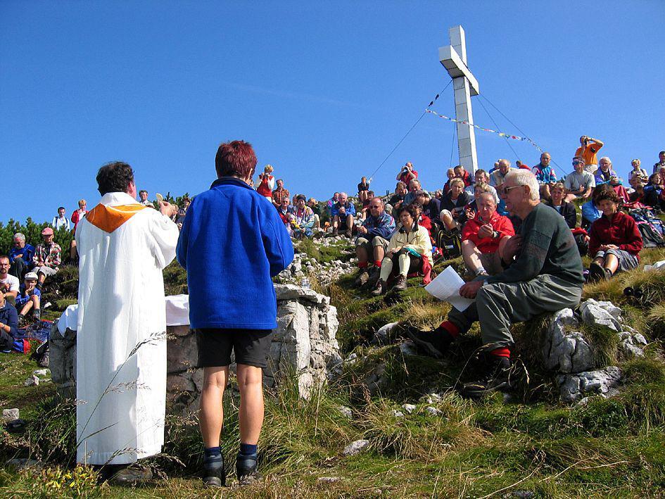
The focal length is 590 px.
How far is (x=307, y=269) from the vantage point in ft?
35.7

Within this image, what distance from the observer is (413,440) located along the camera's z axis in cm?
407

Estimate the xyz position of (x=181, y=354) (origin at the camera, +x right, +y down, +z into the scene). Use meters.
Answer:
(-1.27, 0.88, 4.93)

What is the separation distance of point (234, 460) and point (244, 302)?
3.79 ft

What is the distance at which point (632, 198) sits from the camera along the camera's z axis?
39.8 ft

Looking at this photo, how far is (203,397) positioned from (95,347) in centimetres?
107

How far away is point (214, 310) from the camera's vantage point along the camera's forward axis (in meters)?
3.58

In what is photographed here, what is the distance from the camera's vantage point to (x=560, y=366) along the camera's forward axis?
15.9 ft

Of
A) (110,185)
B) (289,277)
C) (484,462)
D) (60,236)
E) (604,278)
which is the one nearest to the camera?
(484,462)

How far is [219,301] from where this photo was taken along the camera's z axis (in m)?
3.59

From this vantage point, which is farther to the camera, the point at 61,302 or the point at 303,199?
the point at 303,199

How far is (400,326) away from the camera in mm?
6293

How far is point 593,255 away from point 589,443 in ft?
14.1

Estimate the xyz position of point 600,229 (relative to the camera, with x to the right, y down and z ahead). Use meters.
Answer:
(3.39, -0.26, 7.44)

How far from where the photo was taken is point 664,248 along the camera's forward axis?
7.98 meters

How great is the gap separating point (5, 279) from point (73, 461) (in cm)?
814

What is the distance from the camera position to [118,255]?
429cm

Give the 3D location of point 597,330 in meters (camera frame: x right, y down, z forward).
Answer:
(2.21, 0.68, 4.91)

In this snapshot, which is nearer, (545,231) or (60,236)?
(545,231)

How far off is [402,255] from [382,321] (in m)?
1.76

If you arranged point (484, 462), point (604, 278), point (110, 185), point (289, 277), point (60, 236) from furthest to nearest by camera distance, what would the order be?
point (60, 236) > point (289, 277) > point (604, 278) > point (110, 185) > point (484, 462)

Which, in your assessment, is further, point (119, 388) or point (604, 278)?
point (604, 278)

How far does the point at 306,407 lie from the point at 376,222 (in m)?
7.32
